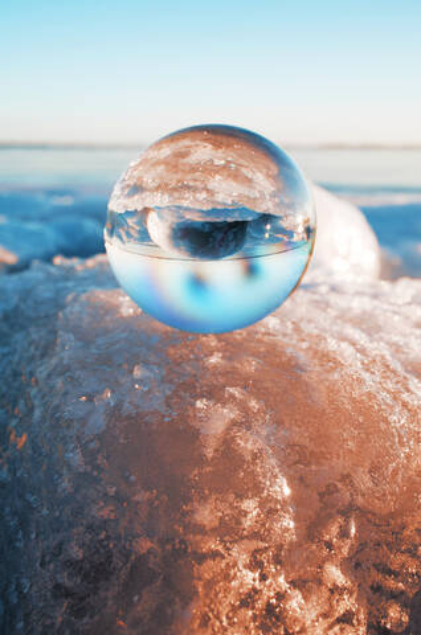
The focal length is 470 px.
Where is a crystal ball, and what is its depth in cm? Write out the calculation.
Pixel: (211, 228)
Edges: (123, 286), (298, 169)
Size in pixels = sqrt((298 - 123)^2 + (286 - 169)^2) = 211 px
Real size ≈ 8.0 cm
Depth = focal length * real size / size in pixels = 470 * 8.0 / 211 = 17.8 cm
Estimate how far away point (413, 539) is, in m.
0.156
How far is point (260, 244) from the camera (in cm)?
18.0
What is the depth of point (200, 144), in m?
0.181
